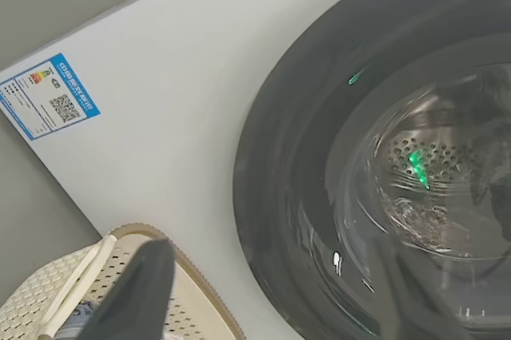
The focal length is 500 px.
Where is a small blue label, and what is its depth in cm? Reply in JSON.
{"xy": [47, 102], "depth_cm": 47.7}
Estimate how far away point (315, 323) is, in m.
0.528
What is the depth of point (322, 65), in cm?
37.4
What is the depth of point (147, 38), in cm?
41.9
